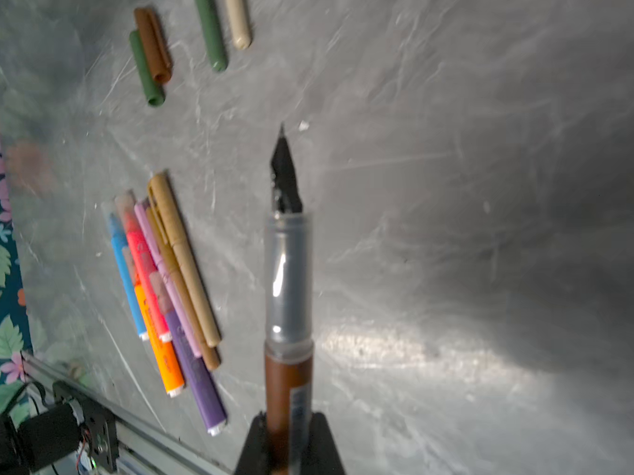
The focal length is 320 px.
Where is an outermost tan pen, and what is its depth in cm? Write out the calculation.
Pixel: (159, 187)
Edges: (154, 176), (211, 346)
Size in pixels = sqrt((211 - 154)^2 + (346 - 176)^2) = 179 px
Physical size: about 13.5 cm
Distance = focal length * physical size / size in pixels = 320 * 13.5 / 179 = 24.1 cm
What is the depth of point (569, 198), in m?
0.114
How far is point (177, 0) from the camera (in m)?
0.232
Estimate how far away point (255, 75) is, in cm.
19.6
